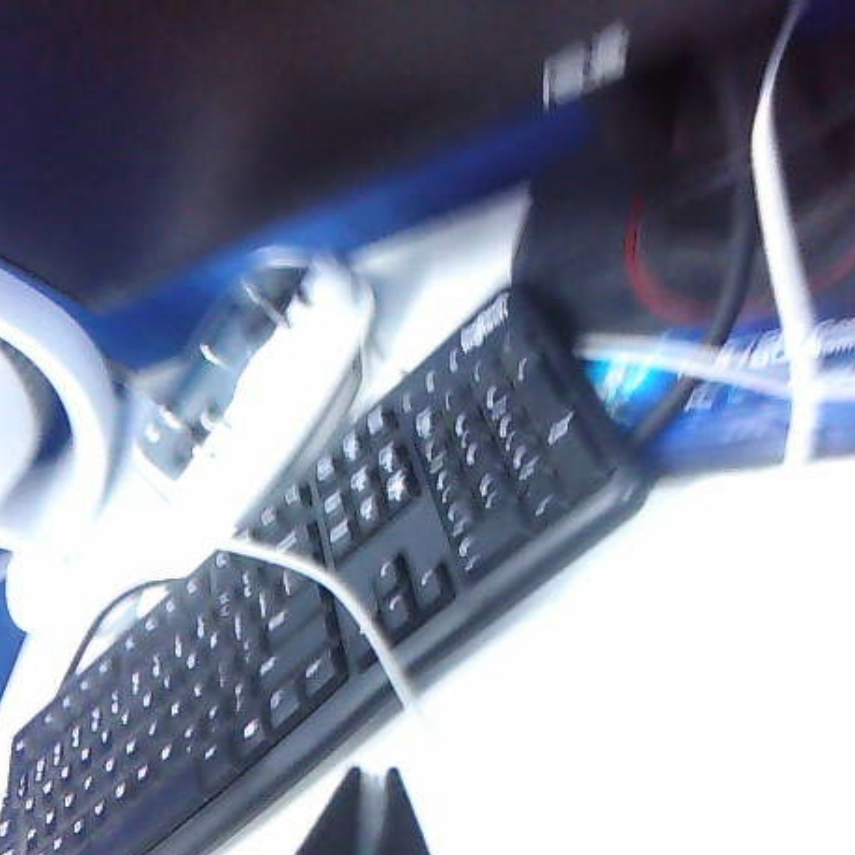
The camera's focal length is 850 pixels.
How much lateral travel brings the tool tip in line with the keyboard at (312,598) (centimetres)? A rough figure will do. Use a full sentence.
Taken left-right from the claw, the keyboard at (312,598) is located 6 cm left.
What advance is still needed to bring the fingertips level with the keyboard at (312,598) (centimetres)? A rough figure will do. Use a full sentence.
The fingertips would draw even with the keyboard at (312,598) after a forward move of 24 cm.
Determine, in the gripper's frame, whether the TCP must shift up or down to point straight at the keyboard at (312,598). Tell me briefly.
Move the gripper down.
